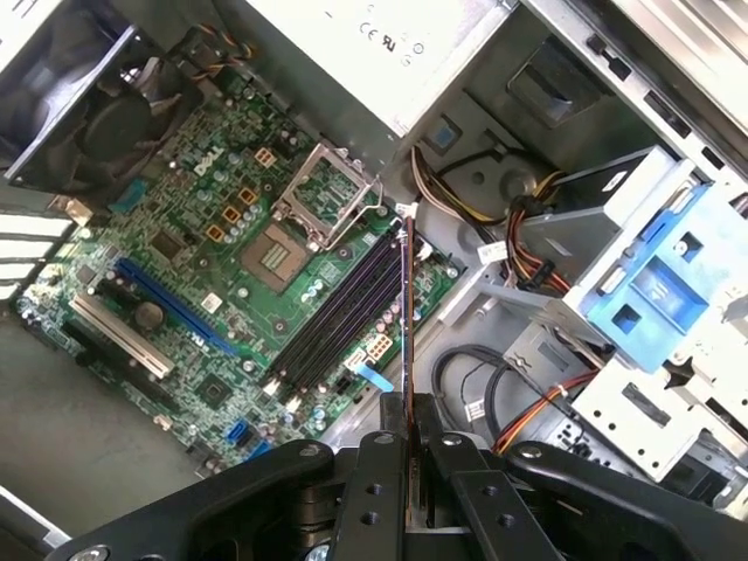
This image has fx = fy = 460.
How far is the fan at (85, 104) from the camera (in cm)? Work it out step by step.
Real size ≈ 8.4 cm
Edges: (23, 177), (144, 38)
Apparent size = sqrt((144 - 23)^2 + (177 - 38)^2) = 184 px
Distance from the camera = focal length * real size / apparent size = 460 * 8.4 / 184 = 21.0 cm
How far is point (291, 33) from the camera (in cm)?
20.5
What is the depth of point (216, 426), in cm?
35.8
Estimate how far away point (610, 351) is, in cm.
22.9
